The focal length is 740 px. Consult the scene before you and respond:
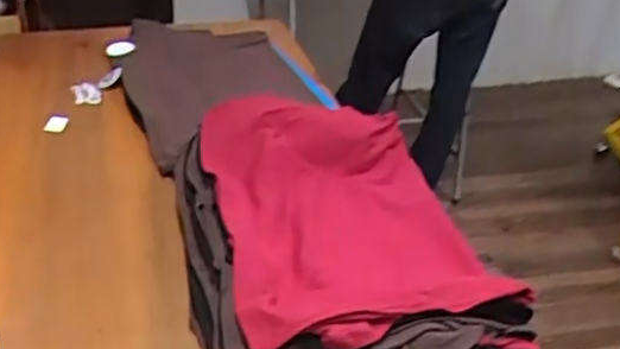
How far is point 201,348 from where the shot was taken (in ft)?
2.786

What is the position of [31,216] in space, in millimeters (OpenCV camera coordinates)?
(-423, 63, 1098)

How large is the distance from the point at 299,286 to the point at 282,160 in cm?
27.5

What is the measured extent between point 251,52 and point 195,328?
973 mm

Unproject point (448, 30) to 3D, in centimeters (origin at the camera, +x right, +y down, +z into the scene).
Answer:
(41.2, -42.6, 236.8)

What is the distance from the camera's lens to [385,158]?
1144 millimetres

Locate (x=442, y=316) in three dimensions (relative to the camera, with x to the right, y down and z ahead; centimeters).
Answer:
(13.9, 15.1, 78.6)

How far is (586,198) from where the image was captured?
2820 millimetres

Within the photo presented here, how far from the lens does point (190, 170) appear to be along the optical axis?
105.9 cm

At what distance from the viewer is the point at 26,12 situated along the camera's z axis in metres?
1.559

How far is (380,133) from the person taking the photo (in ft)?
3.791

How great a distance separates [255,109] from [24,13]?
0.721 meters

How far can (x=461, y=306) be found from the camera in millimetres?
796

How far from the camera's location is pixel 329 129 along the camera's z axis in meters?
1.098

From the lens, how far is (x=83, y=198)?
1.113 m
